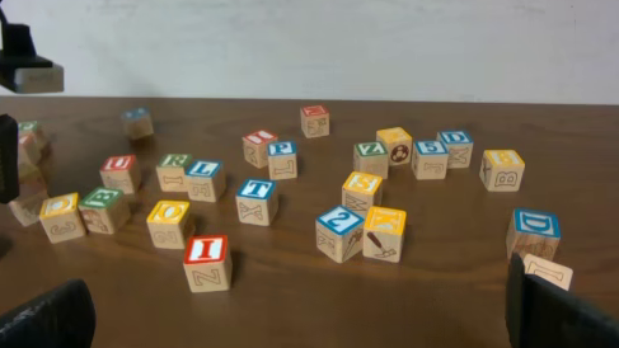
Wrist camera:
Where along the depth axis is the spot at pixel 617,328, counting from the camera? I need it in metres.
Estimated at 0.071 m.

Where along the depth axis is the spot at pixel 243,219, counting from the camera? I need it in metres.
Approximately 0.378 m.

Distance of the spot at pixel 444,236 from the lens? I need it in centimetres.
Roughly 35.4 cm from the viewpoint.

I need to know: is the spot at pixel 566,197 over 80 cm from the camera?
no

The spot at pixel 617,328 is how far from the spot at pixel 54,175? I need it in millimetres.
That's roughly 526 mm.

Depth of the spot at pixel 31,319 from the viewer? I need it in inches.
2.9 in from the camera.

